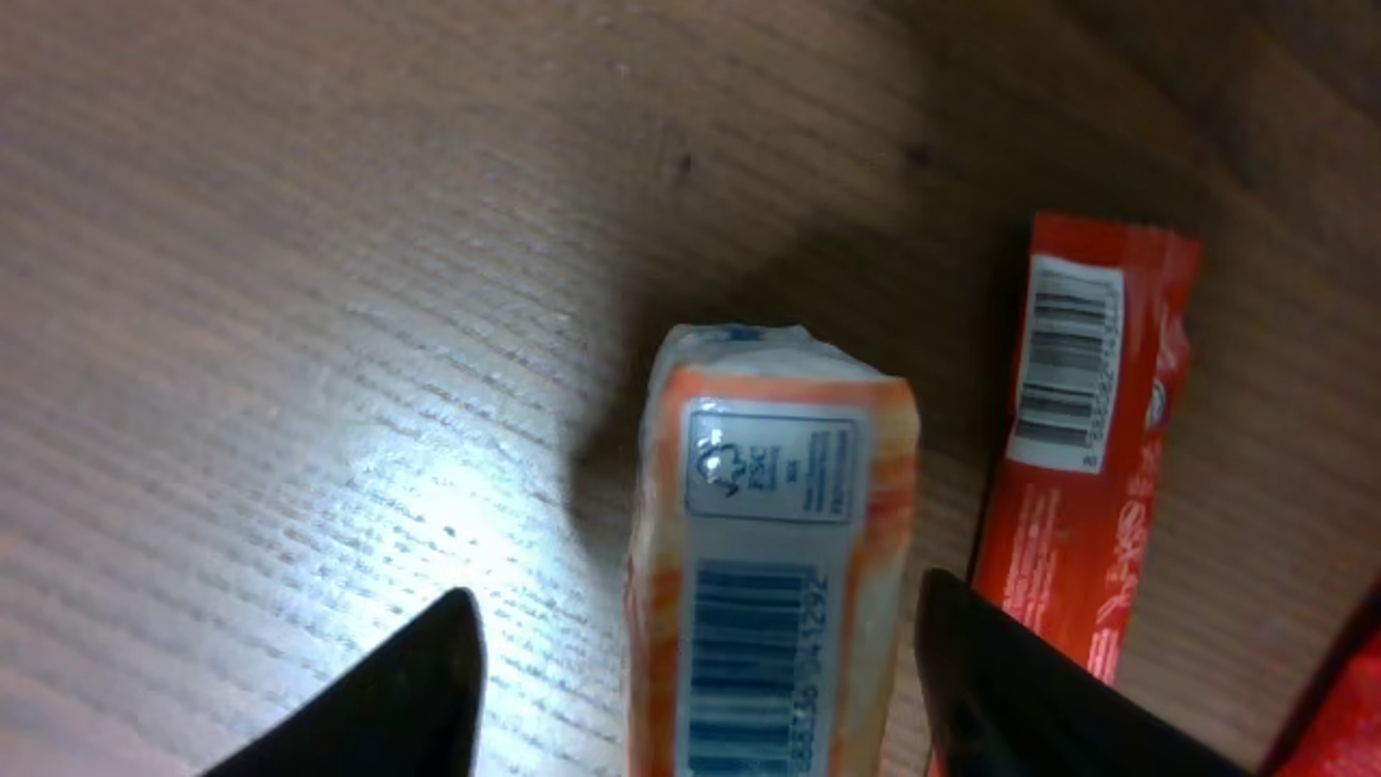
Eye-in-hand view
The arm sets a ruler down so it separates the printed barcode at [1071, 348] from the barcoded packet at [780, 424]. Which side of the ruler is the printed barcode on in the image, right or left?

Right.

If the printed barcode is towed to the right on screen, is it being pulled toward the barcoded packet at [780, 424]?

No.

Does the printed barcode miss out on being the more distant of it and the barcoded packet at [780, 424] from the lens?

No.

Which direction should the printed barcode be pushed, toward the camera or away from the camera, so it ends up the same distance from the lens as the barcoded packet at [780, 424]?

Toward the camera.

